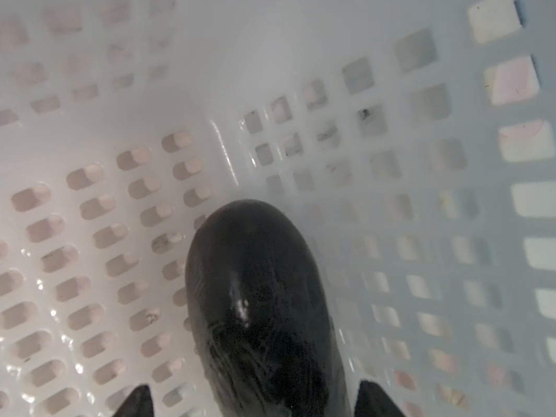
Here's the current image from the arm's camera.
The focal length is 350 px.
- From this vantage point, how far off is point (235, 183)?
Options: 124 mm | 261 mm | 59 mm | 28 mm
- 124 mm
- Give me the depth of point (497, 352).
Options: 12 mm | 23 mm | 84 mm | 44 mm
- 84 mm
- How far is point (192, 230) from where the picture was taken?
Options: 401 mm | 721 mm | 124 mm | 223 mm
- 124 mm
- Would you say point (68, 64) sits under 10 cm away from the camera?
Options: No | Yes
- Yes
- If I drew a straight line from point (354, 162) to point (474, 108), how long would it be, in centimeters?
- 2.9 cm
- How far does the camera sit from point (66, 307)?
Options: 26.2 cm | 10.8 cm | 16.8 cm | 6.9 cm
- 10.8 cm
